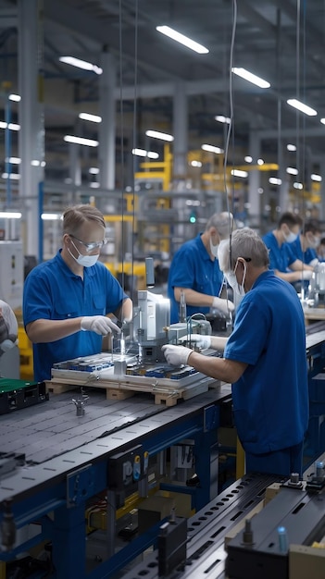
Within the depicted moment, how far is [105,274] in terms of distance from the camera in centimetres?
382

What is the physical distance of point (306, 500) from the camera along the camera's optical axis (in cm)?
207

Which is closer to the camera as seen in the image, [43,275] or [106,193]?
[43,275]

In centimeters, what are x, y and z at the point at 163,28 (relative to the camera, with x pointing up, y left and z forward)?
(227, -1, 621)

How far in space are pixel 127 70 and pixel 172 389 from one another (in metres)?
12.4

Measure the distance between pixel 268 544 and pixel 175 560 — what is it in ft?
0.84

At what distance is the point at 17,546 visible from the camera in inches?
84.2

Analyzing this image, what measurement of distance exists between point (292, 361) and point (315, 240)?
594 cm

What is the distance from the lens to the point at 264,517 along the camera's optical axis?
1907 mm

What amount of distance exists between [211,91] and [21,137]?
5.31 metres

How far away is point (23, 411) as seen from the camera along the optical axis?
111 inches

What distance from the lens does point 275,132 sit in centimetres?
1805

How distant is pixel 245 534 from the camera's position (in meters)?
1.70

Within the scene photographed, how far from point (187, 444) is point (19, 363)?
147 inches

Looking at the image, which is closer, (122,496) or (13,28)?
(122,496)

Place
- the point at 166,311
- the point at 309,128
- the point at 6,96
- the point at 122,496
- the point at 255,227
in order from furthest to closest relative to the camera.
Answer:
the point at 309,128 → the point at 255,227 → the point at 6,96 → the point at 166,311 → the point at 122,496

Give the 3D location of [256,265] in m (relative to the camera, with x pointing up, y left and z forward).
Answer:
(0.10, -0.38, 2.89)

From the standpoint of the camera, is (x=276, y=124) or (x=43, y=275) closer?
(x=43, y=275)

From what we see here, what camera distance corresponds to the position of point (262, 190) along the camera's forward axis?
1848 cm

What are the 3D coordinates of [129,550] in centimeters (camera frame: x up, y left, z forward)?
(-104, 13, 286)

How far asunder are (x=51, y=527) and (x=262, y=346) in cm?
104

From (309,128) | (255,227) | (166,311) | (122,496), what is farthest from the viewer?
(309,128)

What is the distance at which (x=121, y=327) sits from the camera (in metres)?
3.41
